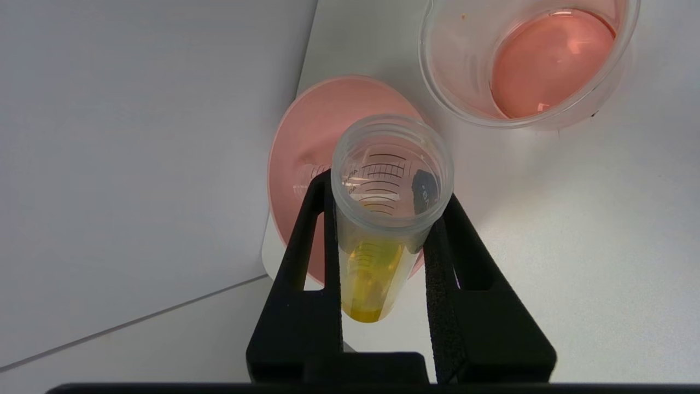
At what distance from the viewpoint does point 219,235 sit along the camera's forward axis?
1.174 ft

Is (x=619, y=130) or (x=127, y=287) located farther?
(x=127, y=287)

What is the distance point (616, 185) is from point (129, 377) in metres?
0.434

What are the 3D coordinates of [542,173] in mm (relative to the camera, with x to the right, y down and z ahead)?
(131, -14, 234)

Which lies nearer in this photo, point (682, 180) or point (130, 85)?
point (682, 180)

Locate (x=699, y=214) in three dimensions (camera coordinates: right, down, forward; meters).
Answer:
(0.191, 0.011, 0.190)

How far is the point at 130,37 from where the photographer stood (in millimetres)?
231

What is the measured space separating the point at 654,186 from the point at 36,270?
39.8cm

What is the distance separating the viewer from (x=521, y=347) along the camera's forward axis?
0.214 ft

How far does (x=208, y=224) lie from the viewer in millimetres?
342

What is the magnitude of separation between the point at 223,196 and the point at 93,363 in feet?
0.593

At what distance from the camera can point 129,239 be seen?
285 millimetres

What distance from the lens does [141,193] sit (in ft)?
0.914

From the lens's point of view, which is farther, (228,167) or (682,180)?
(228,167)

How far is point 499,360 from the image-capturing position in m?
0.063

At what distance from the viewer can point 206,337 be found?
40.5cm

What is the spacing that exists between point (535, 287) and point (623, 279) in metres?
0.051

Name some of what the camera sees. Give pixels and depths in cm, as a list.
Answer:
- tube [377, 258]: 11.0 cm
